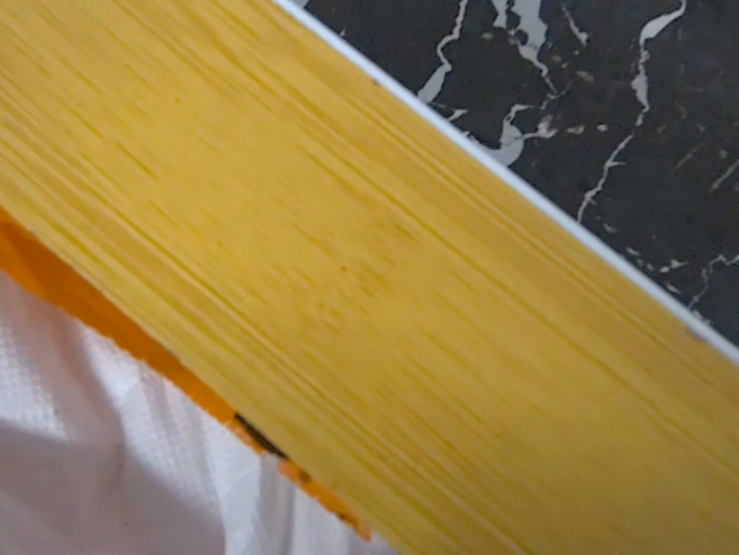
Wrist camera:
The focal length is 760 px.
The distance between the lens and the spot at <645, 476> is 9.9 cm.
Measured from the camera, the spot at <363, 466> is 9.8 cm away.
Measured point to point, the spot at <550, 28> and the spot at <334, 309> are 13.8 cm apart.
